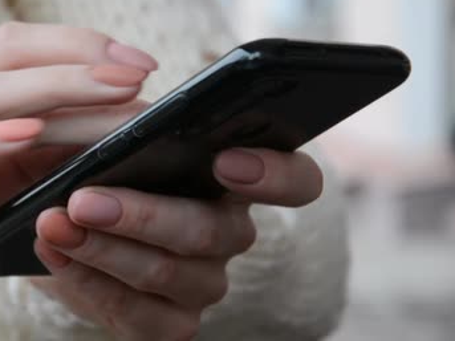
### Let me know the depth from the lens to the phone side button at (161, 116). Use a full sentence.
The phone side button at (161, 116) is at a depth of 44.9 cm.

